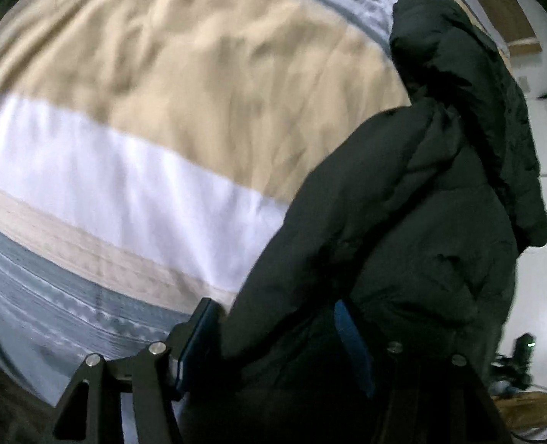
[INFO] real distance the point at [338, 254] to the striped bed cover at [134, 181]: 12.1 cm.
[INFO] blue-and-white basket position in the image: Blue-and-white basket not visible.
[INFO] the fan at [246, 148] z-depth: Not visible.
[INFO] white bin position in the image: White bin not found.
